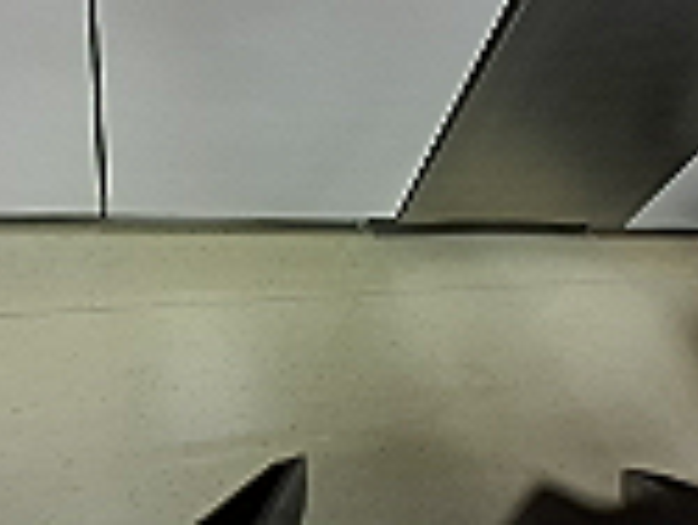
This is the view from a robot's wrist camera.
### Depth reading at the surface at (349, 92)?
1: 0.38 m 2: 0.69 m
2

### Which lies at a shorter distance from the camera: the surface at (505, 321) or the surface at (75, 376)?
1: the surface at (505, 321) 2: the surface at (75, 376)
2

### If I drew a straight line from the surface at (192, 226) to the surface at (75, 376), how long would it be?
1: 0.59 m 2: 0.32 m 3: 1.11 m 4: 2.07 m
2

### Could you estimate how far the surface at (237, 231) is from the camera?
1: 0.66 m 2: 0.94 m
2

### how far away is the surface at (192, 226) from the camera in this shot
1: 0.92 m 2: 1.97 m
1

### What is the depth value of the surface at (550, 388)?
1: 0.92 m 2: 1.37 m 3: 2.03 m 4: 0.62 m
1

